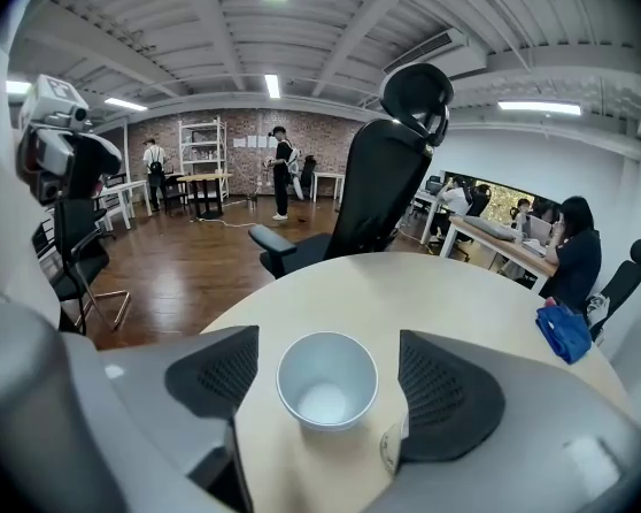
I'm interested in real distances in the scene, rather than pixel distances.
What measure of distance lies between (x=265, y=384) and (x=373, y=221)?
46.6 cm

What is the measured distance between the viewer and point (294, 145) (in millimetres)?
4017

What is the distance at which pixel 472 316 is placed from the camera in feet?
0.939

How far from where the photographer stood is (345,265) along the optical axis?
435mm

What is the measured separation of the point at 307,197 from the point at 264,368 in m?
4.665

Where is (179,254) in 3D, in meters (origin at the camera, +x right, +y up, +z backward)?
(-1.629, 0.002, -1.697)

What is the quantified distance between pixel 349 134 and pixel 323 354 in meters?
5.340

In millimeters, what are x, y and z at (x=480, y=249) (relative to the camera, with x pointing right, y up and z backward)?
(2975, 101, -2499)

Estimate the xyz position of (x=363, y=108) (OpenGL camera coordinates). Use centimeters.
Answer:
(110.3, 384.7, -354.9)

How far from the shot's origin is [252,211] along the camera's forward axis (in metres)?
3.240

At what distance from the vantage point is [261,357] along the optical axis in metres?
0.214

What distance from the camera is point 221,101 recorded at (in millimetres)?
2985

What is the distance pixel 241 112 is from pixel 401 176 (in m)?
4.964

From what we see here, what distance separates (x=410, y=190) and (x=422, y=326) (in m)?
0.461

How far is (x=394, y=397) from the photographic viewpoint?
17.4 centimetres

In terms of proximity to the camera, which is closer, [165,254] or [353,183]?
[353,183]

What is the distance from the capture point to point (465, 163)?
2747mm

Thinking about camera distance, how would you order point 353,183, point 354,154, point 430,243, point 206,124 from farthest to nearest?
point 206,124 > point 430,243 > point 353,183 > point 354,154

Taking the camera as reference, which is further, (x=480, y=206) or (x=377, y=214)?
(x=480, y=206)

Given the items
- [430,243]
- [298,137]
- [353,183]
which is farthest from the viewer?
[298,137]

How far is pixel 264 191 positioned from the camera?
4.409 meters

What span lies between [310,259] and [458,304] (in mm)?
644

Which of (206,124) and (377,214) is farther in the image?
(206,124)
